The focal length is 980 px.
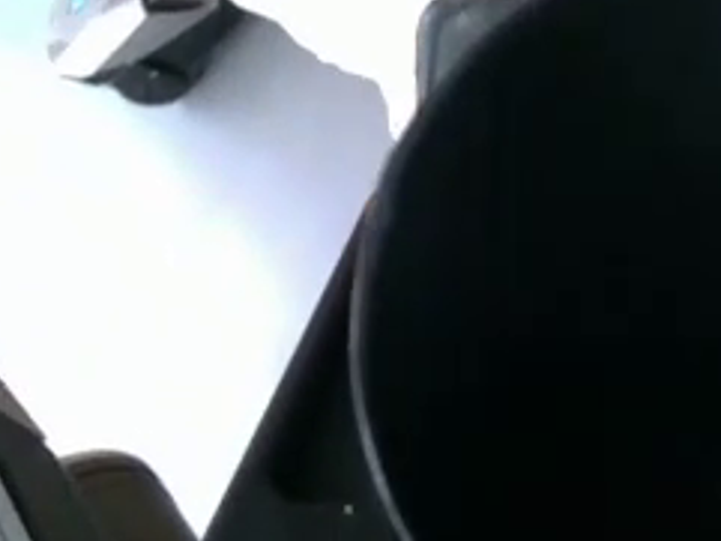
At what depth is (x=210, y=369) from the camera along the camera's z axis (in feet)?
5.395

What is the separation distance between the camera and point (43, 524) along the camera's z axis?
50.4 centimetres

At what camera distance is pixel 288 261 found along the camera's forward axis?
154.8 centimetres

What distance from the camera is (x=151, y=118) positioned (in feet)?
6.253

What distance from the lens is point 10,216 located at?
2.241 meters

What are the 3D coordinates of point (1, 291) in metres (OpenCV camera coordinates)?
(-0.751, 0.043, 2.211)

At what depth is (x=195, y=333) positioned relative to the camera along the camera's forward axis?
5.533 ft

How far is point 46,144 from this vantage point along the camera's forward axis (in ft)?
7.149

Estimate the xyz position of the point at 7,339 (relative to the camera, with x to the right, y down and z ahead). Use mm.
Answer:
(-716, 141, 2143)

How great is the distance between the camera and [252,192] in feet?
5.383

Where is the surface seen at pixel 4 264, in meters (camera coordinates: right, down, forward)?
(-0.750, -0.015, 2.223)

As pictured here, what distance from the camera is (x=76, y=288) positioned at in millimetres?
1992
